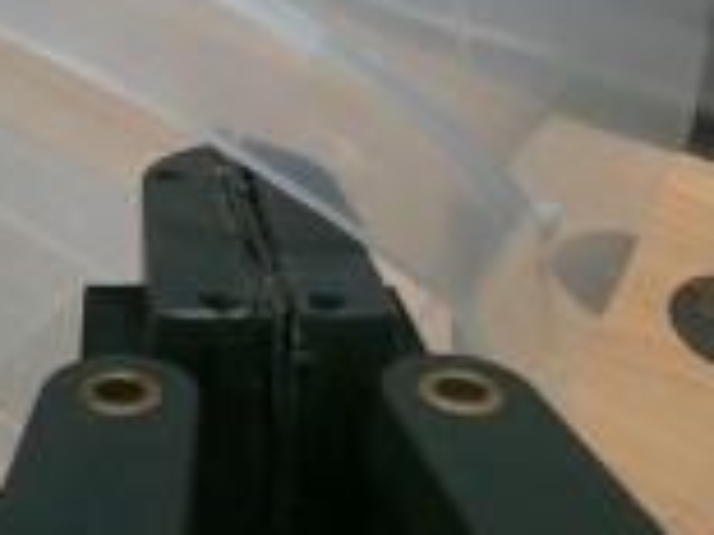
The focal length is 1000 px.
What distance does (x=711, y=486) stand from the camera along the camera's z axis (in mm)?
368

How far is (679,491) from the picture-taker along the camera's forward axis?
36.6 cm

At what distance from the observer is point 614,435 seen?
1.242 feet

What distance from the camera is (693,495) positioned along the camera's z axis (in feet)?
1.200

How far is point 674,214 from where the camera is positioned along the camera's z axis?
0.457 m
